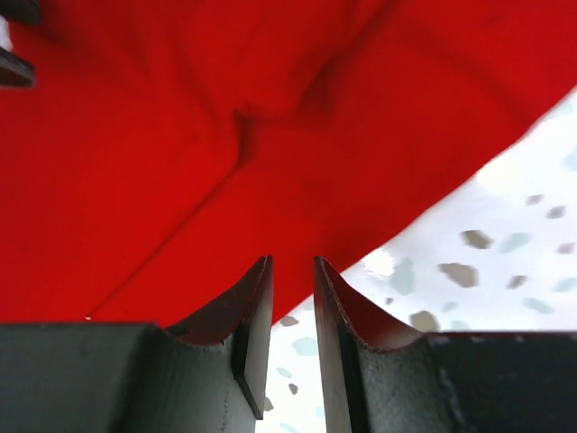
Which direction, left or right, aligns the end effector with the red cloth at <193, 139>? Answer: Left.
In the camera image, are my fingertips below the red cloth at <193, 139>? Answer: Yes.
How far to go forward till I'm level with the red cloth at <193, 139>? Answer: 2.3 inches.
